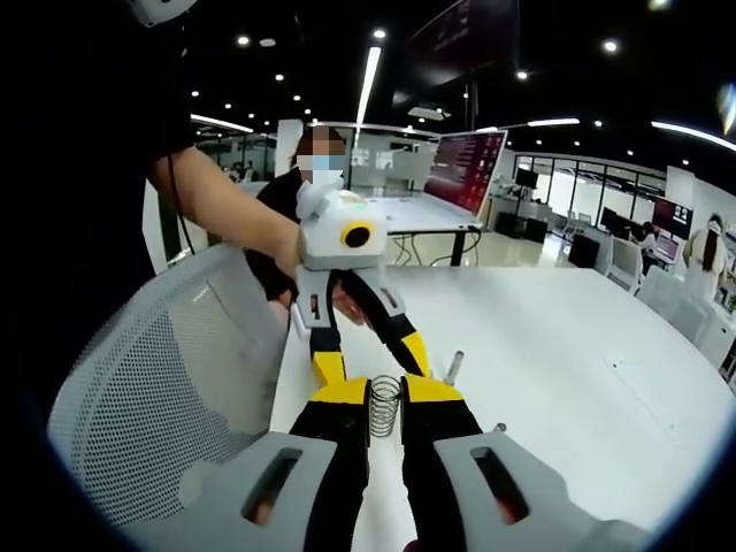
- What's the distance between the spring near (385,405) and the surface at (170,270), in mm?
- 245 mm
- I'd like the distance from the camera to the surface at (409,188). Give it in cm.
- 535.0 cm
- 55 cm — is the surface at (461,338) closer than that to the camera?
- Yes
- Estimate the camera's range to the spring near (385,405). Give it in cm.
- 11.1 cm
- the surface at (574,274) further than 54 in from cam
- No
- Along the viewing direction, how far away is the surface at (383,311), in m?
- 0.217 m
